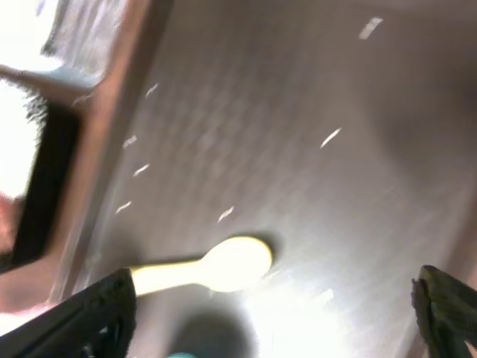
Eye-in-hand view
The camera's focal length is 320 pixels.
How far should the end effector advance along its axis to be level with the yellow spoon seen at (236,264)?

The forward offset of the yellow spoon seen at (236,264) from the gripper's fingertips along the gripper's axis is 12.0 centimeters.

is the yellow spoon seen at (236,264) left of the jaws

yep

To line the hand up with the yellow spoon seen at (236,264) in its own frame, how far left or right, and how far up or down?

The sideways and vertical offset from the gripper's axis to the yellow spoon seen at (236,264) is 2.5 centimeters to the left and 8.7 centimeters down.

